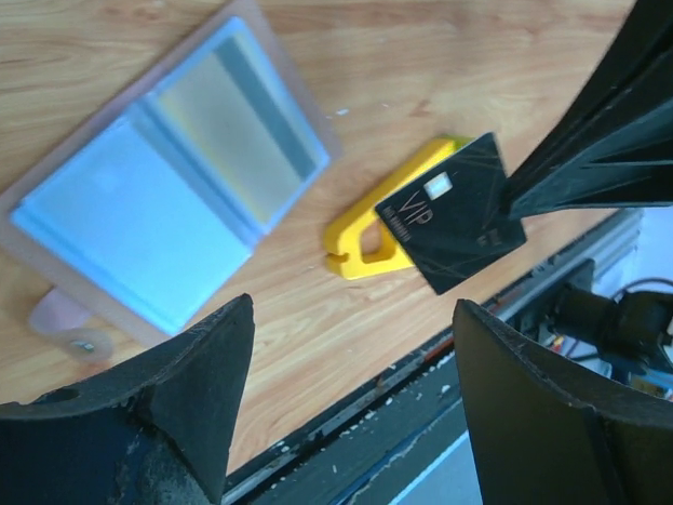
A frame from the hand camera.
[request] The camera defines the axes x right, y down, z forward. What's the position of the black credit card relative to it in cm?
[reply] 3.9, -1.5, 19.5
